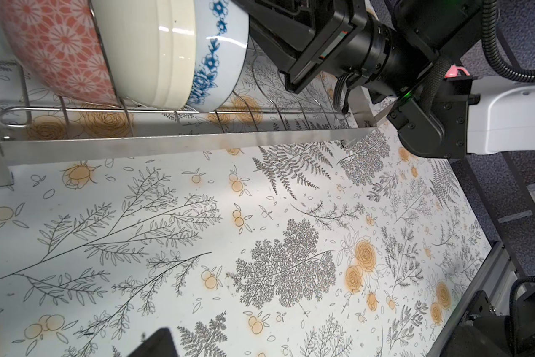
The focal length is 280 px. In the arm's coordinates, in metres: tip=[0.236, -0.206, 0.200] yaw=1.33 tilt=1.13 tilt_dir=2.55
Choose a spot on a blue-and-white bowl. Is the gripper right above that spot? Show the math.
Blue-and-white bowl: pixel (220, 18)
Going straight down, the gripper lands at: (171, 352)
Offset right in the picture ≈ -0.046 m (measured parallel to the ground, though from here the point appears right of the landing spot)
Offset up in the picture ≈ 0.185 m
Picture right, in the arm's axes = (cos(yaw), sin(yaw)) = (cos(1.33), sin(1.33)) = (0.238, 0.971)
Picture up, in the arm's axes = (-sin(yaw), cos(yaw)) = (-0.971, 0.238)
Move = offset right × picture right + offset up × picture up = -0.046 × (0.238, 0.971) + 0.185 × (-0.971, 0.238) = (-0.191, -0.001) m
New position = tip + move = (0.236, -0.206) + (-0.191, -0.001) = (0.045, -0.207) m
Length of the move = √((-0.191)² + (-0.001)²) = 0.191 m
Lined up (within 0.02 m)? 0.191 ≥ 0.02, so no
